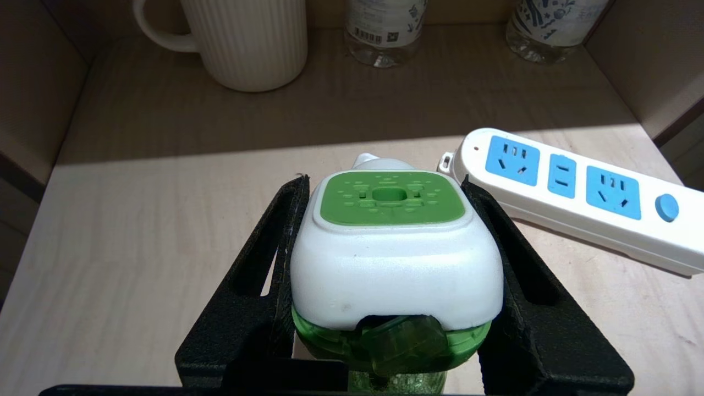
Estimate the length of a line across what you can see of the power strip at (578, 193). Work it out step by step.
True size ≈ 5.4 cm
Opposite edges: (566, 235), (589, 158)
Size in pixels = √((589 - 566)² + (235 - 158)²) = 80 px
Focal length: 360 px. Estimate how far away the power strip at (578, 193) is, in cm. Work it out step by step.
Distance = focal length · true size / size in pixels = 360 · 5.4 / 80 = 24.3 cm
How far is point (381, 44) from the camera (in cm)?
30.0
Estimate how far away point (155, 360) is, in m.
0.192
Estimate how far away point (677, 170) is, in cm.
30.0
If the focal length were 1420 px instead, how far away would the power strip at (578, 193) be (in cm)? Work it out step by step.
Distance = focal length · true size / size in pixels = 1420 · 5.4 / 80 = 95.9 cm
